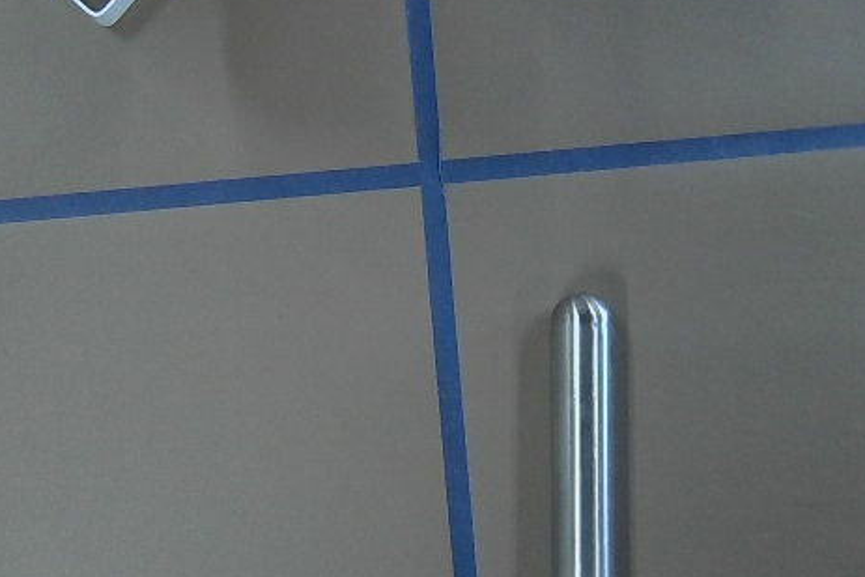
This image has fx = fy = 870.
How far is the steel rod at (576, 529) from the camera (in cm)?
33.7
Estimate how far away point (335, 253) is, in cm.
36.1
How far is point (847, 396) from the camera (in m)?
0.362
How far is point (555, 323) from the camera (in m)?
0.351
